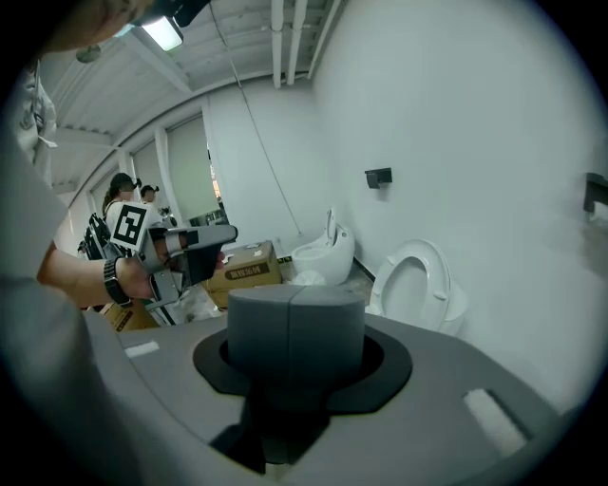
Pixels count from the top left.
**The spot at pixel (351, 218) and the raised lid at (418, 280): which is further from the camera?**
the spot at pixel (351, 218)

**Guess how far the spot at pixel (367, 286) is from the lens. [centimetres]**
approximately 140.0 centimetres

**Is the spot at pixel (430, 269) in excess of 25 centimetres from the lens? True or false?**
true

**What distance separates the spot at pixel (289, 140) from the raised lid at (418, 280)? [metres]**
approximately 2.045 metres

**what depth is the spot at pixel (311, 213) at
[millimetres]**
approximately 2049 millimetres

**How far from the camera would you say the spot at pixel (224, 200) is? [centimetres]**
approximately 188.1 centimetres

